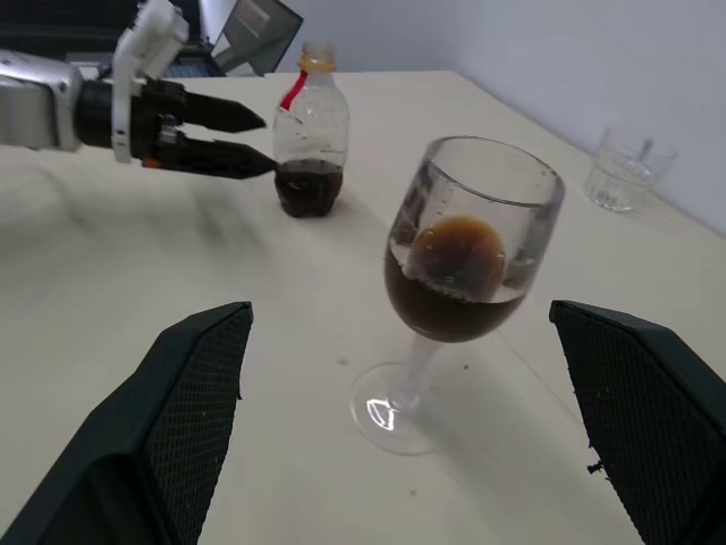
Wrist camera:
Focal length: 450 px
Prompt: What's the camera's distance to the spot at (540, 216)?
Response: 168 millimetres

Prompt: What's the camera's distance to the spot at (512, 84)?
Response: 732 millimetres

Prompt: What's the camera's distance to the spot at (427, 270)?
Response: 184 millimetres

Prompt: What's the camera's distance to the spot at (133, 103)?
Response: 308 millimetres

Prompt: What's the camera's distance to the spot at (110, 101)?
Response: 310 millimetres

